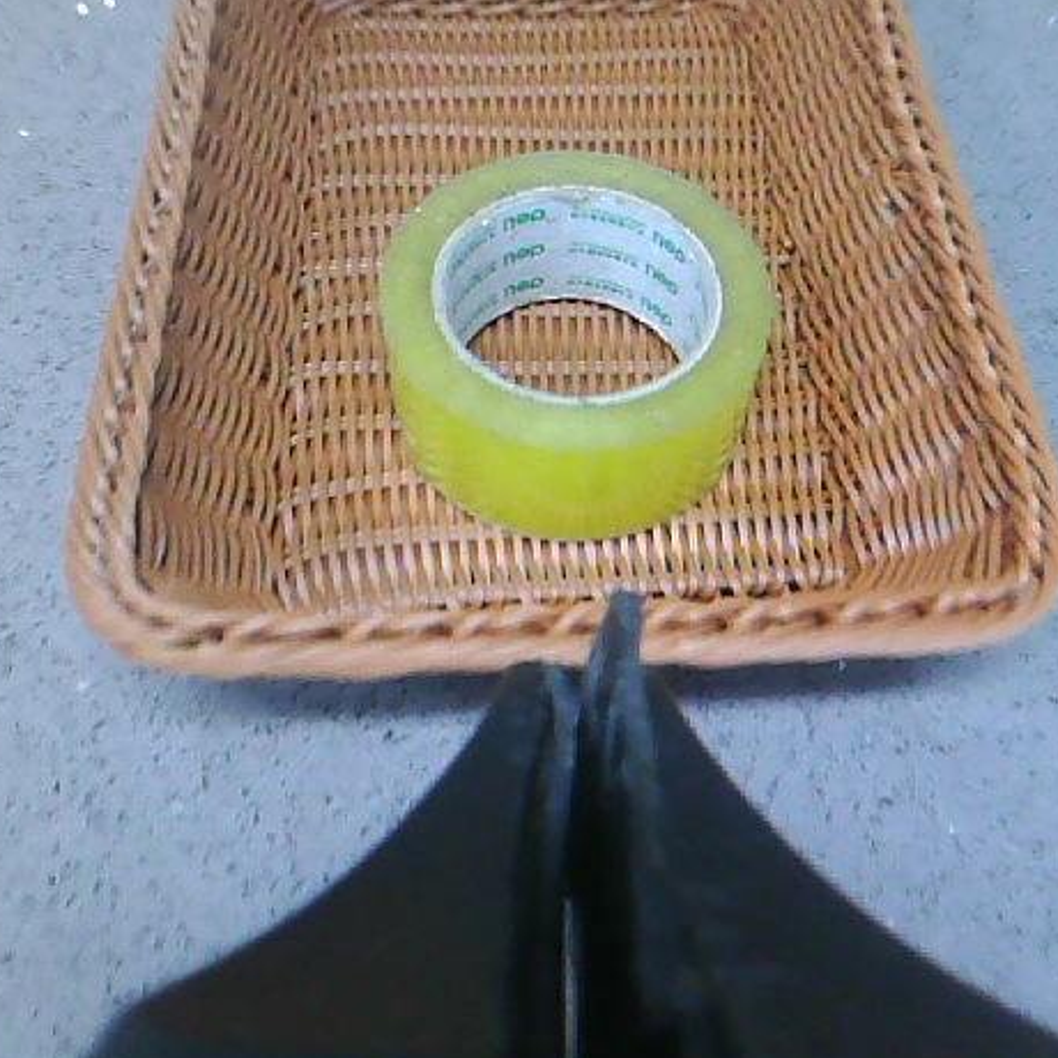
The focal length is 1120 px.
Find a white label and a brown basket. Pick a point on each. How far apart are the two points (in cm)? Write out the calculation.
White label: at (553, 240), depth ≈ 34.8 cm
Brown basket: at (256, 527), depth ≈ 31.8 cm
Gap in the image plane ≈ 12.0 cm
Depth gap = 34.8 - 31.8 = 3.0 cm
Distance = sqrt(gap in the image plane^2 + depth gap^2) = sqrt(12.0^2 + 3.0^2) = 12.4 cm
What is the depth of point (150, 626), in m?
0.25
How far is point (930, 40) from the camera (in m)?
0.49
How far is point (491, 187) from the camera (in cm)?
33.5
